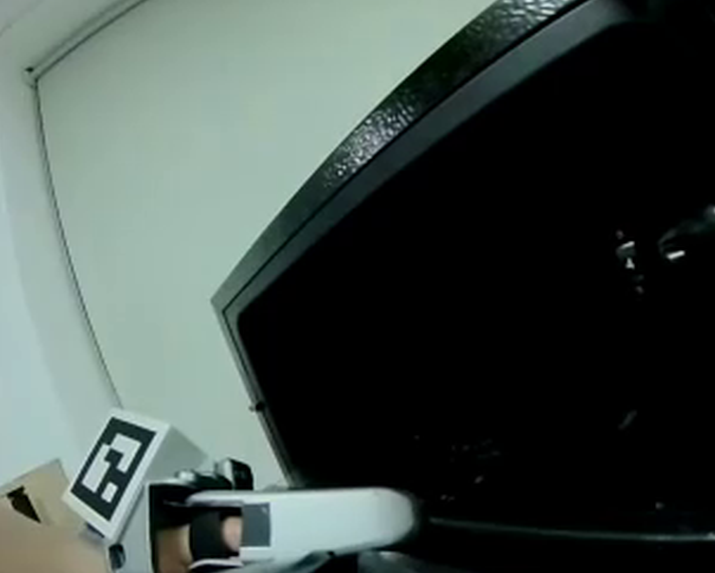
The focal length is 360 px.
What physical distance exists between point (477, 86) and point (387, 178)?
0.052 metres

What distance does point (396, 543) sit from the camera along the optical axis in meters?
0.108

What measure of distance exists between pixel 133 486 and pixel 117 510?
0.59 inches

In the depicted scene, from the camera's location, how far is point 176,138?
106.7 cm

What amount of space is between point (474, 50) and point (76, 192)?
1428 mm

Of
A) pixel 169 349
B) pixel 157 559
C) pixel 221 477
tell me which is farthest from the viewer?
pixel 169 349

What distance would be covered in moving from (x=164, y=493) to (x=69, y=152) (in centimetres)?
148.9

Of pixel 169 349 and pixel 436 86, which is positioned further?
pixel 169 349

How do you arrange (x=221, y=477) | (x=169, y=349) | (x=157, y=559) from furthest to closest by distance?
(x=169, y=349), (x=221, y=477), (x=157, y=559)

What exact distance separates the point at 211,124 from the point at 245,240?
0.398m

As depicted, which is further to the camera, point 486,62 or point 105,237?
point 105,237

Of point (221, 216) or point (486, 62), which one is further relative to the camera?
point (221, 216)

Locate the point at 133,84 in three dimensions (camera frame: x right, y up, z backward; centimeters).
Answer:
(-75.9, 74.2, -110.5)

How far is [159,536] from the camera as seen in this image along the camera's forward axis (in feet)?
0.407

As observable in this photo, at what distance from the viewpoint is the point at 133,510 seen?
125 millimetres

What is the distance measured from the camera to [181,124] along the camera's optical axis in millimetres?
1071

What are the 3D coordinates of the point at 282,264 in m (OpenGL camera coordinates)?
(-0.046, 0.015, -0.222)

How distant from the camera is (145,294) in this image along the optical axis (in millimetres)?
1030

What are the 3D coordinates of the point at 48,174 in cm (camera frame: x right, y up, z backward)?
(-113.8, 48.1, -111.3)

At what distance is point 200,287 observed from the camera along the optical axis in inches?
40.03

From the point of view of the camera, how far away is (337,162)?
17.3 cm

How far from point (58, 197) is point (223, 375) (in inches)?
36.41

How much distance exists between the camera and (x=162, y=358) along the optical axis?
1010 mm
